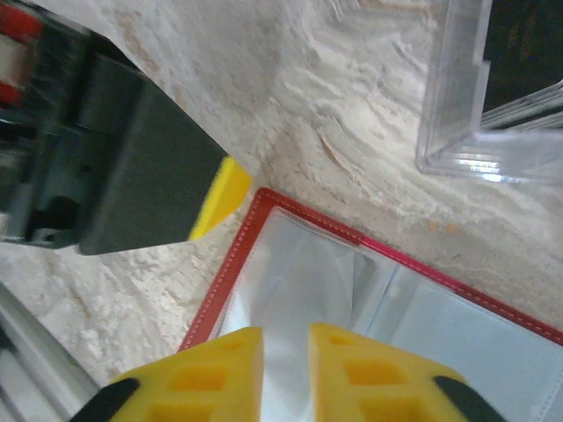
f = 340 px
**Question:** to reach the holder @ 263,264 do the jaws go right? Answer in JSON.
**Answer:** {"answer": false}

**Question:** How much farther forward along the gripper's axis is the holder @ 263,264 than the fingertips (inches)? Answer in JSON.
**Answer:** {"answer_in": 3.0}

